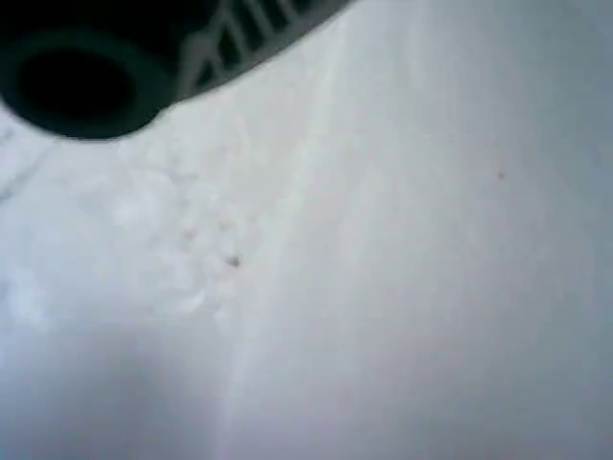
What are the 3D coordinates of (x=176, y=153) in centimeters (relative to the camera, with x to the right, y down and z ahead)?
(-5.8, -3.2, 17.9)

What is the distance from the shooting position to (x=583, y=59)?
16.2cm

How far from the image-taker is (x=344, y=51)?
0.530 ft

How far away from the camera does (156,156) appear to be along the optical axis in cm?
17.9

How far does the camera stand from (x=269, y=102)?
6.66 inches

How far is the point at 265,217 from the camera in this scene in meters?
0.190

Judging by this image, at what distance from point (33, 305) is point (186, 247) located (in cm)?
8.5

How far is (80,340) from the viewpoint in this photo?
0.219 m

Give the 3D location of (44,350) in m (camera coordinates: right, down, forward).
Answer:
(-0.139, 0.061, 0.221)

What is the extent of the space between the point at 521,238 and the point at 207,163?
14.0cm

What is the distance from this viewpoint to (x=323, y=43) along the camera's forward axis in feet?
0.526

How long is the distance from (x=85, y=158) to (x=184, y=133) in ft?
0.144

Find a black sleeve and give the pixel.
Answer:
(78, 86)

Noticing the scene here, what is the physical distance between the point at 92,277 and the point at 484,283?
18.3 cm

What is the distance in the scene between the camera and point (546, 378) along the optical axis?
22.3cm
